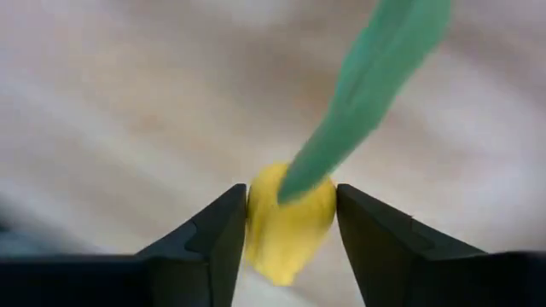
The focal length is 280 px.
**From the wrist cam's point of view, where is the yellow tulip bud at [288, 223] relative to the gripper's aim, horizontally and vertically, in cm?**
left by 0.4, then down by 0.4

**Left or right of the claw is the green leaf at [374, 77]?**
right

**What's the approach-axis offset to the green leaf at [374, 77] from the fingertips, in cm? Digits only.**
5.2

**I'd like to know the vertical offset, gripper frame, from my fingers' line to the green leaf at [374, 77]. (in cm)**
up by 4.1

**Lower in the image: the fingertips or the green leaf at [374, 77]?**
the fingertips

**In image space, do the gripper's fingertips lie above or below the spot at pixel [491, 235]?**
above

